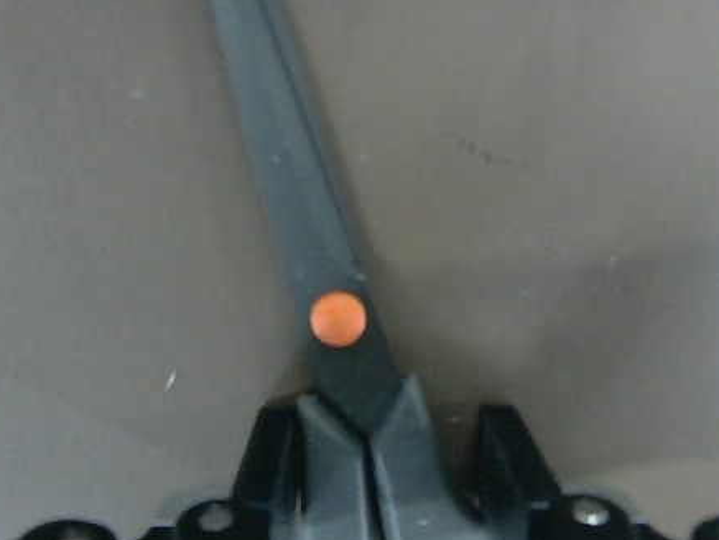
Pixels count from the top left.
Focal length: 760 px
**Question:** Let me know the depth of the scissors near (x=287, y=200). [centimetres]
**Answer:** Roughly 13.6 centimetres

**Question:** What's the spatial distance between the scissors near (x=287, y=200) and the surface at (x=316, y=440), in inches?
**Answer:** Roughly 1.8 inches

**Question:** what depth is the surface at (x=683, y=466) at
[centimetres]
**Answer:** Roughly 15.6 centimetres

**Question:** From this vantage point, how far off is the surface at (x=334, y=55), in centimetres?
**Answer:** Roughly 13.3 centimetres

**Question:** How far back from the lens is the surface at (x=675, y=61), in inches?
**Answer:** Roughly 5.4 inches

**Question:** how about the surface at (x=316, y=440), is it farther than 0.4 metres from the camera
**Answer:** No

